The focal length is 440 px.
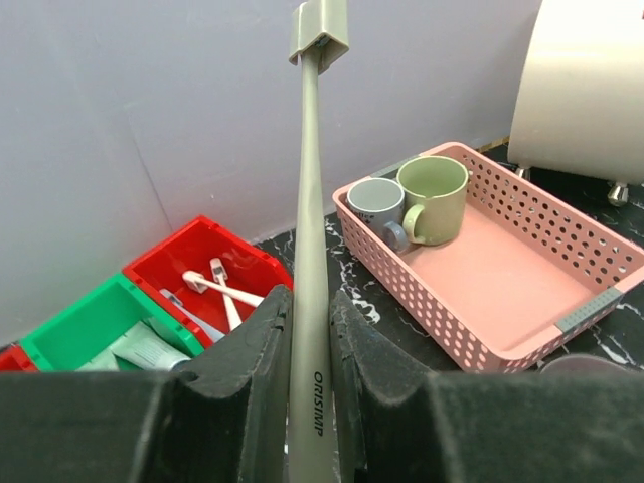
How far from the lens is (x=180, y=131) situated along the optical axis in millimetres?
499

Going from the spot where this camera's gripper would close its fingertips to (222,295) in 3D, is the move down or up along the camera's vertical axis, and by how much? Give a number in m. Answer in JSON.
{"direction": "down", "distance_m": 0.044}

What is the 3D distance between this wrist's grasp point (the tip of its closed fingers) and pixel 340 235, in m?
0.468

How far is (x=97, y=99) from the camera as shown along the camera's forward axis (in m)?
0.441

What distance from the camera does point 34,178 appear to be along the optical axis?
0.454m

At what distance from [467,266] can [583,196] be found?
226mm

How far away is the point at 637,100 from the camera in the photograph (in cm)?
48.0

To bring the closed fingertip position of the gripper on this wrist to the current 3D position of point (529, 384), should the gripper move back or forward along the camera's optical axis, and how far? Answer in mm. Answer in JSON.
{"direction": "back", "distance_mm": 116}

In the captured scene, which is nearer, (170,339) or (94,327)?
(170,339)

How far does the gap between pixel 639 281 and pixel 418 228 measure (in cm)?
23.7

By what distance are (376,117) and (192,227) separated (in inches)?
11.76

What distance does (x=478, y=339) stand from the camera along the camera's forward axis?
0.380m

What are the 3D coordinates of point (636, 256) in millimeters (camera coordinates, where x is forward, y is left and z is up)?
(437, -317, -15)

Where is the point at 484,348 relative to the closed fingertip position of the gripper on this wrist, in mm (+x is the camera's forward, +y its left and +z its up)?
(231, -146, -75)

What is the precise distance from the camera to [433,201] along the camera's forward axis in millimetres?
518

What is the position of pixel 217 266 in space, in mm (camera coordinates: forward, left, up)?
(555, 133, -32)

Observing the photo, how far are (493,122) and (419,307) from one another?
42.7cm

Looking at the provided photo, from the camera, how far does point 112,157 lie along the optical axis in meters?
0.480

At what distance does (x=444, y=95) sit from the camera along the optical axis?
0.656 m

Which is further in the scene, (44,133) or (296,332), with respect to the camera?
(44,133)

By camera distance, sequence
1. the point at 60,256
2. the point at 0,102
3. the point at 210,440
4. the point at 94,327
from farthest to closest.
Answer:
the point at 60,256 → the point at 94,327 → the point at 0,102 → the point at 210,440

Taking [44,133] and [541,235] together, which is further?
[541,235]

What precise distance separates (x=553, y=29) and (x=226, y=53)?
0.375m

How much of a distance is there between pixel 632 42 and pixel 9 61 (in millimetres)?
626

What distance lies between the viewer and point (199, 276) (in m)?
0.547

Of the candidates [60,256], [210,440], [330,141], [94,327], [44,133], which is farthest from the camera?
[330,141]

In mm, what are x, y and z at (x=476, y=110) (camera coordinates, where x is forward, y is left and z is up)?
(706, -250, 212)
